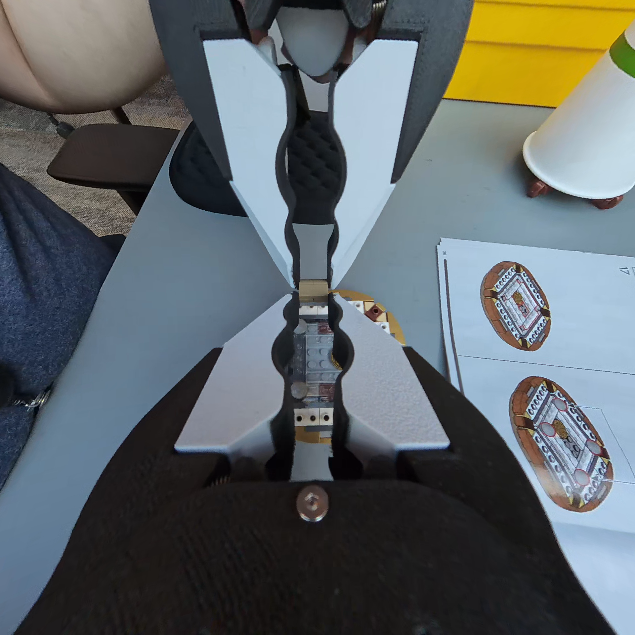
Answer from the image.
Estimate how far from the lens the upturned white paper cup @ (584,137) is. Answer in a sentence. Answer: The photo places the upturned white paper cup @ (584,137) at a depth of 0.198 meters.
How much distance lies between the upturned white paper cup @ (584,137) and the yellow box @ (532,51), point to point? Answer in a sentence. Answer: The segment joining the upturned white paper cup @ (584,137) and the yellow box @ (532,51) has a length of 0.122 meters.
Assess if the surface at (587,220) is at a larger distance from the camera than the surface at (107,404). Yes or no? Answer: Yes
